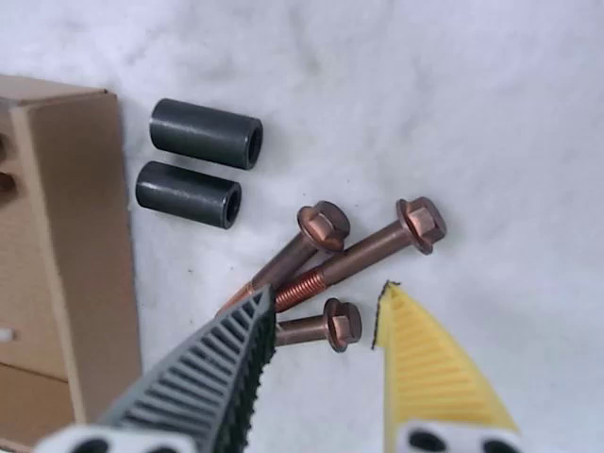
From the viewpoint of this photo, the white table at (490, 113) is 5.6in away.
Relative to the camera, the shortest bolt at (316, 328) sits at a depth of 7.2in.
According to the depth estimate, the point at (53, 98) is 5.6in from the camera.
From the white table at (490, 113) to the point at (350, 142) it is 1.9in.
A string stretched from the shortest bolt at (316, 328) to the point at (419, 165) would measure 3.1in.
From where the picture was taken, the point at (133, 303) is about 8.3in away.
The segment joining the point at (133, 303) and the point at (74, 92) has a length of 4.1in.
